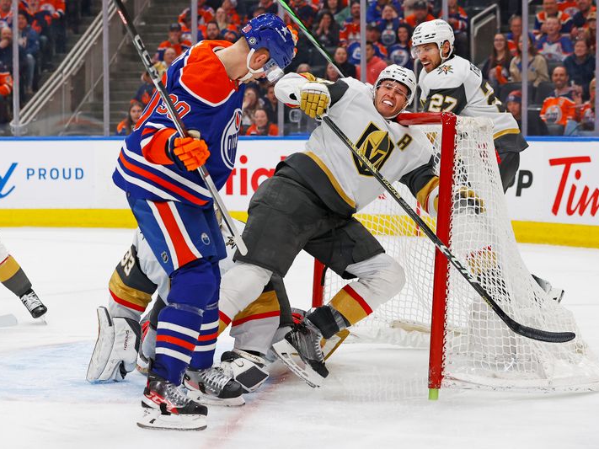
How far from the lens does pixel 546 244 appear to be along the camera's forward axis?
13.7 meters

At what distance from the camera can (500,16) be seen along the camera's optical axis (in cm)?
1522

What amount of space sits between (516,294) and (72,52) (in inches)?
438

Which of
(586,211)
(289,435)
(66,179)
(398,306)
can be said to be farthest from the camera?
(66,179)

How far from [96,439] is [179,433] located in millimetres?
227

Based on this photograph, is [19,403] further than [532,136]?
No

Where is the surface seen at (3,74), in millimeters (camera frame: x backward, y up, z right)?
(-16960, 1286, -2537)

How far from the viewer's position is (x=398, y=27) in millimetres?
15862

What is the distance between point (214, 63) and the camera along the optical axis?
5273 millimetres

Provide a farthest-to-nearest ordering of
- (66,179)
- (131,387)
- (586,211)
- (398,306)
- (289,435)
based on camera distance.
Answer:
1. (66,179)
2. (586,211)
3. (398,306)
4. (131,387)
5. (289,435)

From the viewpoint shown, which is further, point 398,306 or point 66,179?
point 66,179

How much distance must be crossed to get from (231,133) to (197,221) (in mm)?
278

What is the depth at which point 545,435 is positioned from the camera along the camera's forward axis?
209 inches

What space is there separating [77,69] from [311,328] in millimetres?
10784

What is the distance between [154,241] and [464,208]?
4.26ft

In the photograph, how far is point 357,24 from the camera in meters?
15.8

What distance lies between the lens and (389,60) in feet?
51.8

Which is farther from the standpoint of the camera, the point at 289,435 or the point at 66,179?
the point at 66,179

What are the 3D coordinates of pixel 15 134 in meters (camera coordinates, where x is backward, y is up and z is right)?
(-16.40, 0.75, -2.35)

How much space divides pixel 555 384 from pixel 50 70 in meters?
11.4

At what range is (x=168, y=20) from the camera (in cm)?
1742

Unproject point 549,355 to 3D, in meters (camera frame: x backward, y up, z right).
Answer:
(-6.36, -0.42, 0.80)

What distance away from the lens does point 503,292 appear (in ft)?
20.8
